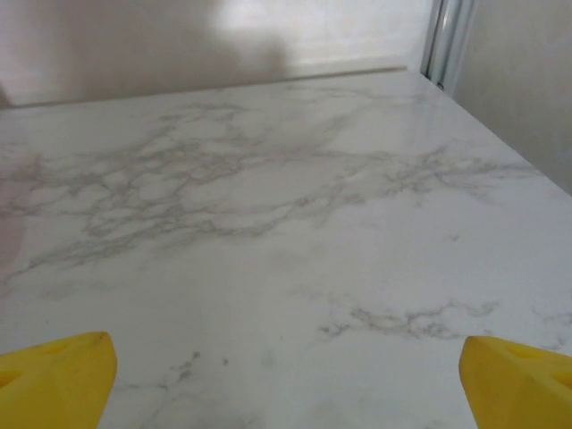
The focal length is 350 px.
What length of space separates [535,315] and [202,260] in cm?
19.1

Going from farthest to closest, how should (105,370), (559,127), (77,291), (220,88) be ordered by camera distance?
(220,88), (559,127), (77,291), (105,370)

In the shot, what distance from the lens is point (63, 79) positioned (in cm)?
41.8

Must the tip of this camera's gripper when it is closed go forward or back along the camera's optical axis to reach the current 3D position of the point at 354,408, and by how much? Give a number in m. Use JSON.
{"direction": "forward", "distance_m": 0.061}

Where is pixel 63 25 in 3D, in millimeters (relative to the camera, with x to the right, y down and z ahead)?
(-243, -211, 382)

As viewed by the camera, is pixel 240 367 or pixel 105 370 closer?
pixel 105 370

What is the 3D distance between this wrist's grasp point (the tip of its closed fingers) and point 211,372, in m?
0.09

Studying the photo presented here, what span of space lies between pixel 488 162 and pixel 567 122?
0.09 m

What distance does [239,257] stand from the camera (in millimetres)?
223

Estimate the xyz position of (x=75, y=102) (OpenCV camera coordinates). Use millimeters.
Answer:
(-263, -144, 436)

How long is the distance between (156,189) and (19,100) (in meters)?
0.29

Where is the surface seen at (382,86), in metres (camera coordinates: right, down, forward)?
(0.116, -0.157, 0.418)

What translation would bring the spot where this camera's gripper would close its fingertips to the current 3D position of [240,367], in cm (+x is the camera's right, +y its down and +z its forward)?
(-2.2, 3.7, 7.7)

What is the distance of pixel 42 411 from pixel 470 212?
25.6cm

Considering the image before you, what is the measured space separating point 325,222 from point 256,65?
0.952ft

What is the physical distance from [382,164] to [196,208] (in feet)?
0.51

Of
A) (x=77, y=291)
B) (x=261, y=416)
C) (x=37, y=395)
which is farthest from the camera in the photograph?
(x=77, y=291)

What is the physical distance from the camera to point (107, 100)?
1.443 ft

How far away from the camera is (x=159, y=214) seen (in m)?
0.26

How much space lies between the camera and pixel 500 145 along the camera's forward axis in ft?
1.02

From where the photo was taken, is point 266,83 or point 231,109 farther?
point 266,83

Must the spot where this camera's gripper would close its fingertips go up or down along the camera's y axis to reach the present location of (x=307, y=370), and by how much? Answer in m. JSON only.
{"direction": "down", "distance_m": 0.037}

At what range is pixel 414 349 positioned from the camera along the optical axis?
0.569 ft

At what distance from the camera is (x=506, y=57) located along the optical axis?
37.2 cm

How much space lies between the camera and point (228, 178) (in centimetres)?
28.8

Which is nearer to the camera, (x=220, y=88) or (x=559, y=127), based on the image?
(x=559, y=127)

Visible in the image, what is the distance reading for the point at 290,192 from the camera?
27.2 centimetres
